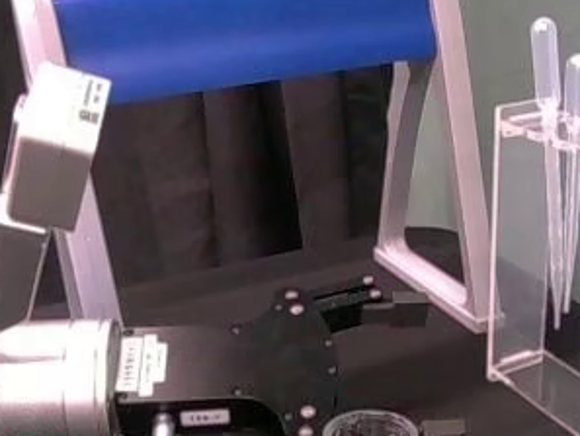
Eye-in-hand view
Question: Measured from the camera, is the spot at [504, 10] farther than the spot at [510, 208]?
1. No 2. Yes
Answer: 2.

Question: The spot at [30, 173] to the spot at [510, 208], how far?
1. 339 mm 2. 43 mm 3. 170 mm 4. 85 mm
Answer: 1.

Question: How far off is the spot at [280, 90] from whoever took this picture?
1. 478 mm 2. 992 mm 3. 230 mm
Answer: 2.

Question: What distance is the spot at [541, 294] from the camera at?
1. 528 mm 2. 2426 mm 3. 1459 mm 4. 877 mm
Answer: 1.

